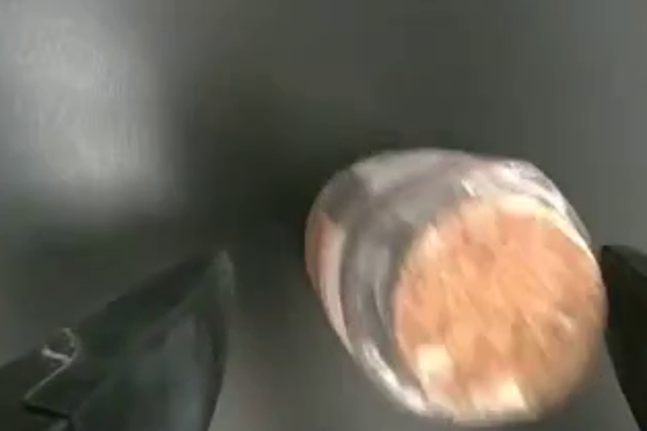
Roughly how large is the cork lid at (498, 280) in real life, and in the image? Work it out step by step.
Actual size: about 3.2 cm
Endpoints: (498, 196), (498, 421)
Size in the image = 421 - 196 = 225 px
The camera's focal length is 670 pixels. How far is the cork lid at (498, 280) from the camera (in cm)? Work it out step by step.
Depth = focal length * actual size / size in the image = 670 * 3.2 / 225 = 9.5 cm
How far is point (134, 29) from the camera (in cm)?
14.0
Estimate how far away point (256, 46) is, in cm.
14.5
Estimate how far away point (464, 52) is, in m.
0.154
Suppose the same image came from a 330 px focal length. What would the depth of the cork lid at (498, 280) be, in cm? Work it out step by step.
Depth = focal length * actual size / size in the image = 330 * 3.2 / 225 = 4.7 cm
